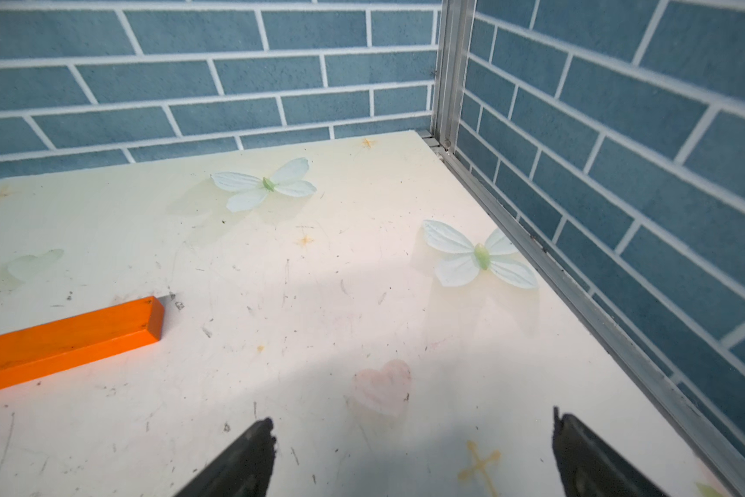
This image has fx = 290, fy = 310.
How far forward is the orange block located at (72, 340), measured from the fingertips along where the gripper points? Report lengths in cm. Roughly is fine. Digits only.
7
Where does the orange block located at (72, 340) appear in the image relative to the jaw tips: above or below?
above
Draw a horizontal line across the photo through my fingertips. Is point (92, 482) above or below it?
below
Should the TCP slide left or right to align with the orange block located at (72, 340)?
left
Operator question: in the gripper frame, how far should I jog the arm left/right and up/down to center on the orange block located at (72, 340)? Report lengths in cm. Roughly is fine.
left 21 / down 3
